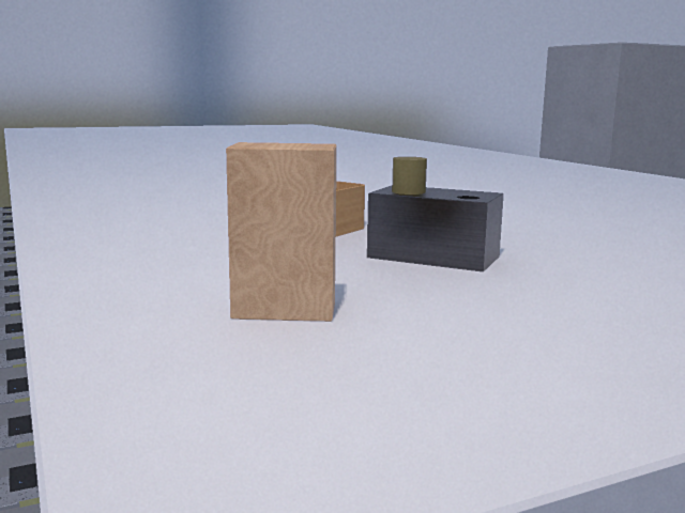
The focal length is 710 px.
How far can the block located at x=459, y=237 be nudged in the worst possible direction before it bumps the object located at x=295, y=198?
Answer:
11.0 cm
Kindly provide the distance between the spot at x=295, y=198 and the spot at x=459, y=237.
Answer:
16.0 cm
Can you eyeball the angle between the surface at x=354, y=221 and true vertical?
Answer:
0 degrees
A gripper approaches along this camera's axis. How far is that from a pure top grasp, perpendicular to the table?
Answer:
76 degrees
